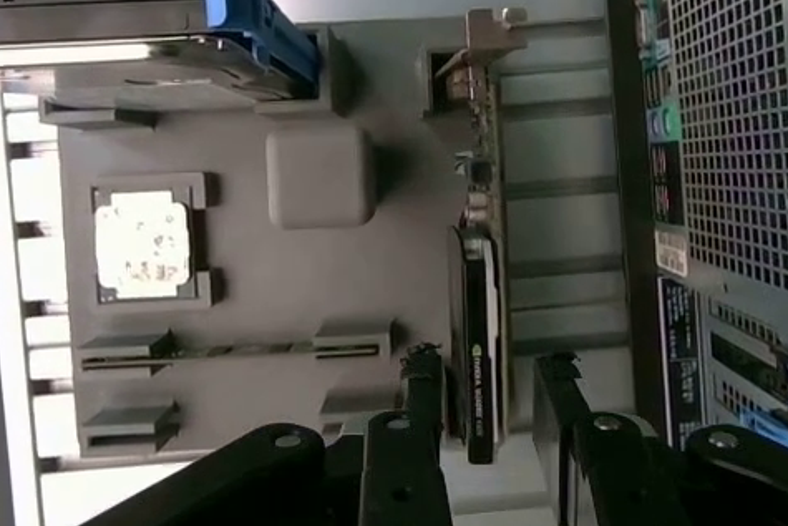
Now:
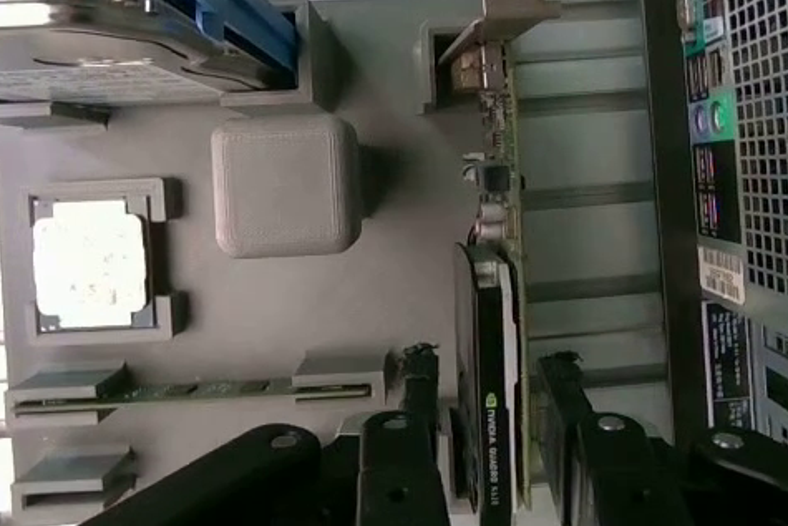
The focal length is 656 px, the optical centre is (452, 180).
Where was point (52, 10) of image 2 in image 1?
[150, 49]
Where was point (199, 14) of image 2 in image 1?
[255, 48]
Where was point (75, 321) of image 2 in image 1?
[129, 292]
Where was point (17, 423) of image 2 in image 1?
[83, 377]
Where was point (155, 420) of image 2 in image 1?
[196, 377]
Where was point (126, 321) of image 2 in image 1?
[173, 292]
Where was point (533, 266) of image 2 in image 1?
[516, 246]
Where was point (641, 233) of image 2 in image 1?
[607, 219]
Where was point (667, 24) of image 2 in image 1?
[628, 42]
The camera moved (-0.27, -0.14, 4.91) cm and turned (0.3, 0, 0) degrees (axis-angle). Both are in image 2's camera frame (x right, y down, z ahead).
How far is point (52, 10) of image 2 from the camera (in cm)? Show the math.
In image 1: (150, 49)
Lens distortion: small
Corrected for the turn = (150, 49) rotated by (-0.3, 0, 0) degrees = (150, 53)
Parallax in x = 150 − 52 = 98 px
Pixels from centre = 150 − 452 = -302 px
Depth = (focal length × move right − pixels from centre × move ahead) / parallax = (656 × (-0.27) − (-302) × 4.91) / 98 = (-177.12 − (-1482.82)) / 98 = 1305.7 / 98 = 13.3 cm
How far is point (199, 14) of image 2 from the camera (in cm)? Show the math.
In image 1: (255, 48)
Lens distortion: small
Corrected for the turn = (255, 48) rotated by (-0.3, 0, 0) degrees = (255, 52)
Parallax in x = 255 − 199 = 56 px
Pixels from centre = 255 − 452 = -197 px
Depth = (focal length × move right − pixels from centre × move ahead) / parallax = (656 × (-0.27) − (-197) × 4.91) / 56 = (-177.12 − (-967.27)) / 56 = 790.15 / 56 = 14.1 cm
